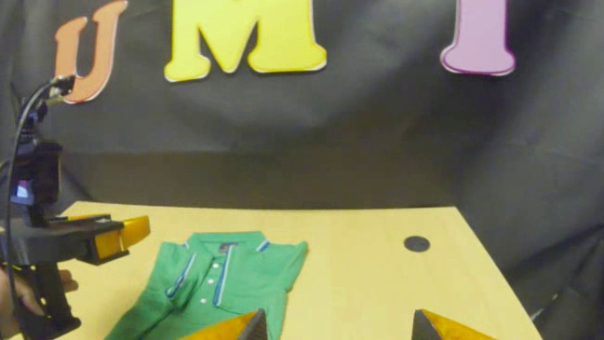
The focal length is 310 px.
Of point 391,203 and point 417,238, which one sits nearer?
point 417,238

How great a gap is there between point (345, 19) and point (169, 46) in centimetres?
36.6

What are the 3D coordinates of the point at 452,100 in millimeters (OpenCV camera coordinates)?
(273, -152, 487)

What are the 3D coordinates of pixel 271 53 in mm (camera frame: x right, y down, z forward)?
(-63, -245, 516)

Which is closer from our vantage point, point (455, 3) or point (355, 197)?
point (455, 3)

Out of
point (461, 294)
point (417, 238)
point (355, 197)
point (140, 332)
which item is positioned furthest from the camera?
point (355, 197)

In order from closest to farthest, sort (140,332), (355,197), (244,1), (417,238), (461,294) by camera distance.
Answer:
1. (140,332)
2. (461,294)
3. (244,1)
4. (417,238)
5. (355,197)

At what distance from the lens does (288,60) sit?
0.52 m

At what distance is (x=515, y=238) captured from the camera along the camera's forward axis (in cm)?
53.7

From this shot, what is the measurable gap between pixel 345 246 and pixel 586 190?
552mm

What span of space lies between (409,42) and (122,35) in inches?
25.04

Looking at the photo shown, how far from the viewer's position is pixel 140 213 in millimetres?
692

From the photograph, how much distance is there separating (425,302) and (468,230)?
10.00 inches

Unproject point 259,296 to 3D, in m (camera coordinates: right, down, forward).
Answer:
(-0.072, 0.221, 0.424)

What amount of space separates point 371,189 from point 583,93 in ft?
1.76

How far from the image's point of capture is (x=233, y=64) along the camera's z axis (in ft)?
1.77

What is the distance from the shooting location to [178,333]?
0.35 metres

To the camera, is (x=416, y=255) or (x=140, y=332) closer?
(x=140, y=332)

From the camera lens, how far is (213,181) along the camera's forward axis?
66.2 centimetres

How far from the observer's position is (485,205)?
0.58 m

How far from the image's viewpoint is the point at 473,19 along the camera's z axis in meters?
0.39

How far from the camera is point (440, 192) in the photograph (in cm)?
63.0

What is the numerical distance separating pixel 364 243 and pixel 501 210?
0.33m
